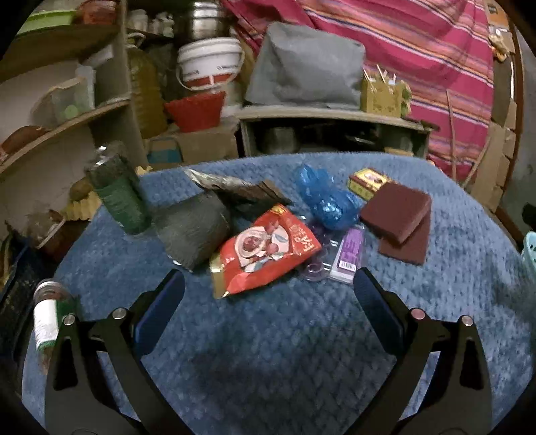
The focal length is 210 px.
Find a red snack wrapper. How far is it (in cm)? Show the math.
Position in the image: (278, 242)
Edge pixels: (214, 289), (303, 223)
Size in the image = sqrt((303 - 214)**2 + (289 - 223)**2) = 111 px
Physical size ~ 10.1 cm
Distance = focal length * physical size / size in the image = 210 * 10.1 / 111 = 19.1 cm
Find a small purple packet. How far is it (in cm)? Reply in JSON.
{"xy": [347, 262], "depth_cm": 17.9}
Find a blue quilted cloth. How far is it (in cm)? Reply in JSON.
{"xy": [289, 355], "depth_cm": 12.5}
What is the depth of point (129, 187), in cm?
19.6
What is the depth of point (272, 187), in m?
0.196
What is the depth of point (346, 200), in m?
0.200
